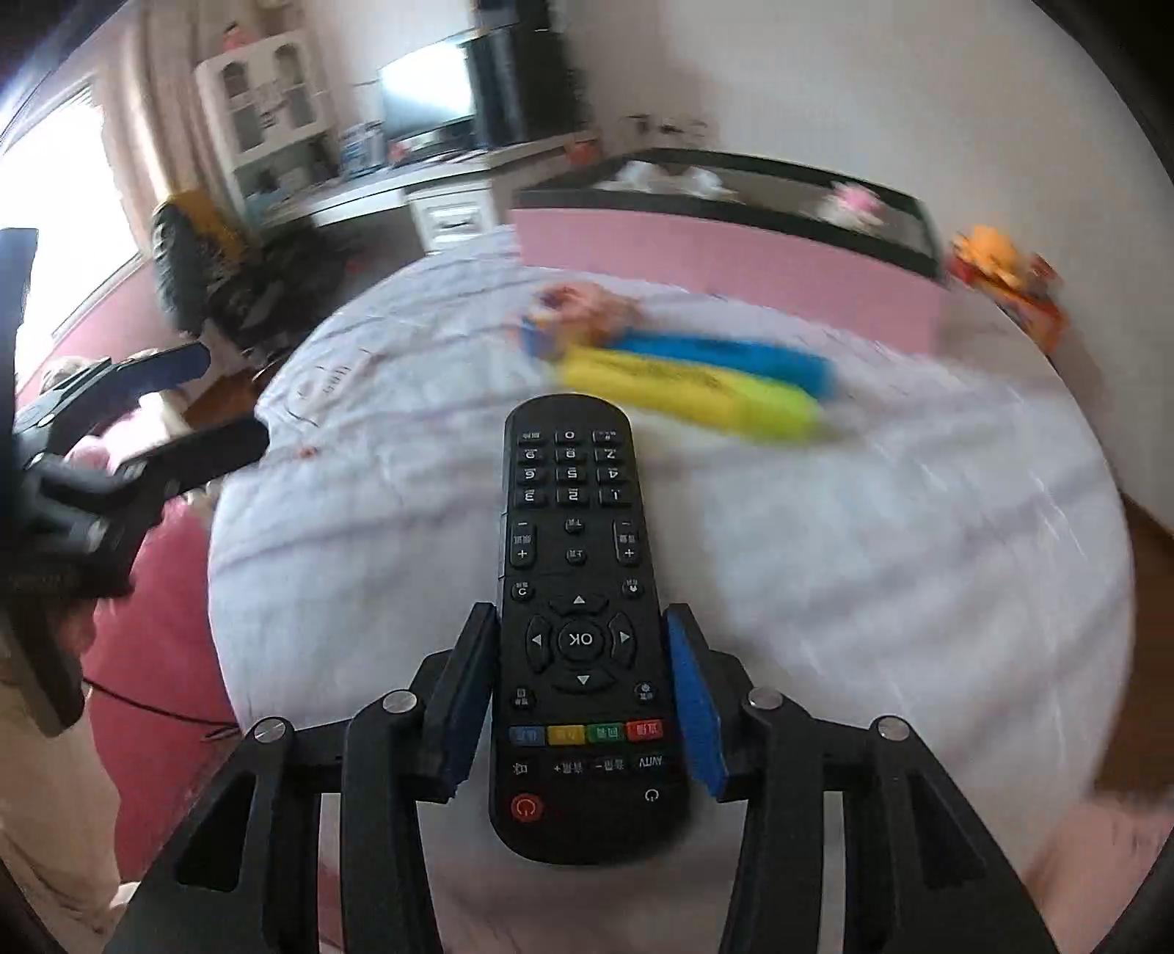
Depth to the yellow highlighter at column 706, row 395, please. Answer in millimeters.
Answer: 156
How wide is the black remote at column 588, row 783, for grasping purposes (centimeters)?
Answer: 3.8
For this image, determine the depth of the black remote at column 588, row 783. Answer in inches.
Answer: 3.1
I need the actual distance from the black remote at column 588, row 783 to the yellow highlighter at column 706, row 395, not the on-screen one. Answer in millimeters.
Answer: 130
